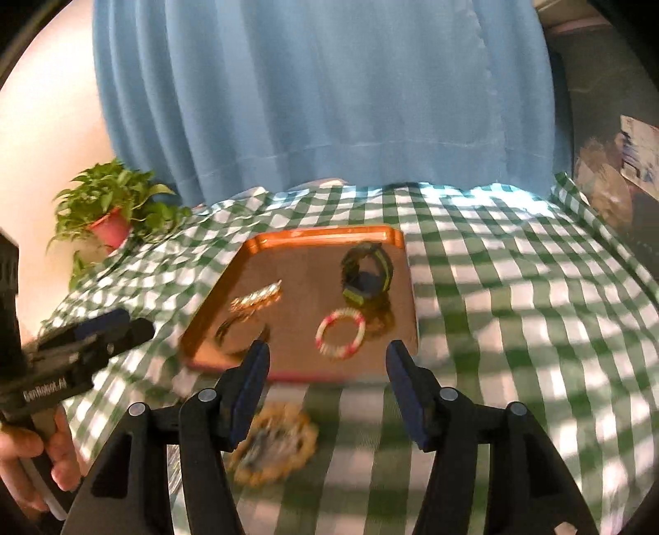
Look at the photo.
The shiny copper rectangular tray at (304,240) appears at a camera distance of 15.8 in.
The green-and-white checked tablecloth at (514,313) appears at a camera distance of 8.2 in.
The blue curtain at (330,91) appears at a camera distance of 16.0 in.
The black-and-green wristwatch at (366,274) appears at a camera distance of 11.1 in.
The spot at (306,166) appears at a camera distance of 22.0 in.
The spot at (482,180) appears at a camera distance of 16.1 in.
